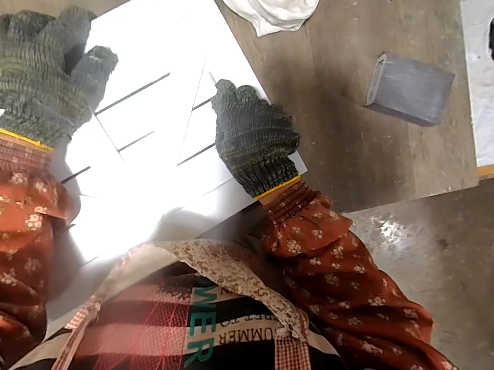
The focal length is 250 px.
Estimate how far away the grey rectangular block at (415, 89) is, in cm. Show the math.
Edge pixels: (371, 78), (447, 102)
Real size ~ 10.8 cm
Size in the image = sqrt((447 - 371)**2 + (102 - 78)**2) = 80 px
Depth = focal length * real size / size in the image = 250 * 10.8 / 80 = 33.8 cm
